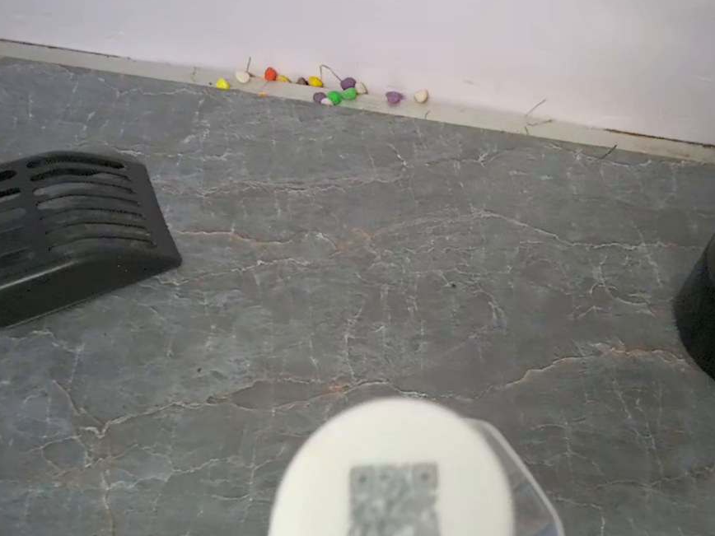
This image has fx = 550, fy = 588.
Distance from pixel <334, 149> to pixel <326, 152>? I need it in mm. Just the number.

6

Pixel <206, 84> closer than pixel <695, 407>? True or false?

False

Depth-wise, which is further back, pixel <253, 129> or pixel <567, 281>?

pixel <253, 129>

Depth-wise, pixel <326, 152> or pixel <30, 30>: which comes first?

pixel <326, 152>

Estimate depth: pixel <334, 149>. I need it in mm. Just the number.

410

